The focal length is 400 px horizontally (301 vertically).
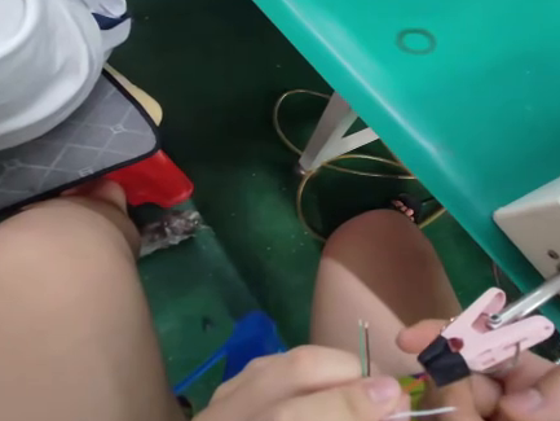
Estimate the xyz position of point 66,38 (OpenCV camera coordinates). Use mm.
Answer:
(-206, -218, 379)

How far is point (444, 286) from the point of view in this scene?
15.94 inches

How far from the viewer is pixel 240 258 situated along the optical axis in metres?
1.031

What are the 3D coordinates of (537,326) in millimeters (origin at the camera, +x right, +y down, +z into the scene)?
(107, 61, 178)

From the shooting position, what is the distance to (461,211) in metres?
0.230

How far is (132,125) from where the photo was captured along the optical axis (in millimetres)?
524

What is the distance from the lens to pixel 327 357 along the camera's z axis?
191mm

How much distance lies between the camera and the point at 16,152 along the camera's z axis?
19.75 inches

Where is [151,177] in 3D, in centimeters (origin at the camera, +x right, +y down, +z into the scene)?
(-25.3, -9.9, 88.2)

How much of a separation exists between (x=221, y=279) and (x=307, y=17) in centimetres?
85.0

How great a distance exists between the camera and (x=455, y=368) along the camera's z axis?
0.182 meters

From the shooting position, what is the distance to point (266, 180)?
1053 millimetres

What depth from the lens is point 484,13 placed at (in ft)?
0.838

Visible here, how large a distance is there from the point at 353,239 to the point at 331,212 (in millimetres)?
585
